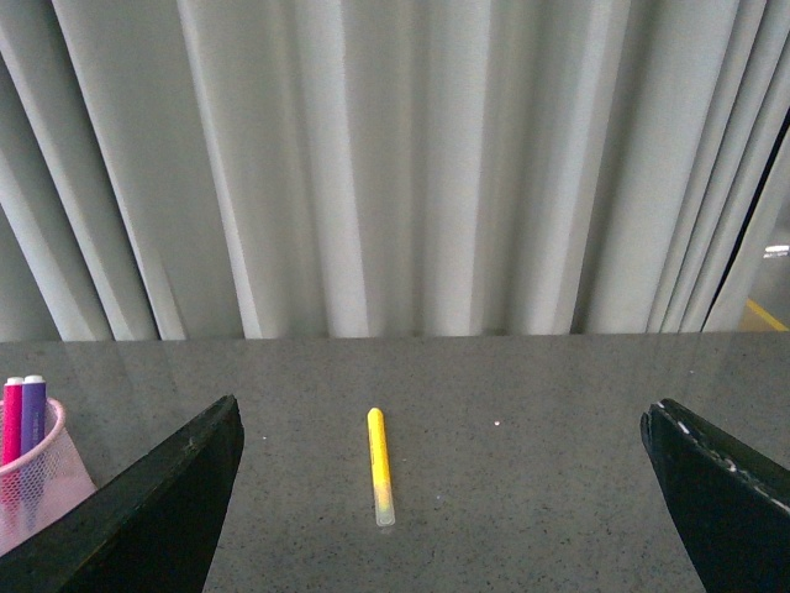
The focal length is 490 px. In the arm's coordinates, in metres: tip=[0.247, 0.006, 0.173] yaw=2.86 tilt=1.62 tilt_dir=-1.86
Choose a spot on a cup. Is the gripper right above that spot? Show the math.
Cup: at (37, 483)
Where the gripper would land: below the picture
Offset right in the picture ≈ -0.280 m
Offset up in the picture ≈ 0.180 m
Picture right, in the arm's axes = (cos(yaw), sin(yaw)) = (cos(2.86), sin(2.86)) = (-0.961, 0.278)
Picture up, in the arm's axes = (-sin(yaw), cos(yaw)) = (-0.278, -0.961)
Move = offset right · picture right + offset up · picture up = -0.280 · (-0.961, 0.278) + 0.180 · (-0.278, -0.961) = (0.219, -0.251) m
Target = tip + move = (0.247, 0.006) + (0.219, -0.251) = (0.466, -0.245) m
Length of the move = √(0.219² + (-0.251)²) = 0.333 m
Lined up (within 0.02 m)? 0.333 ≥ 0.02, so no
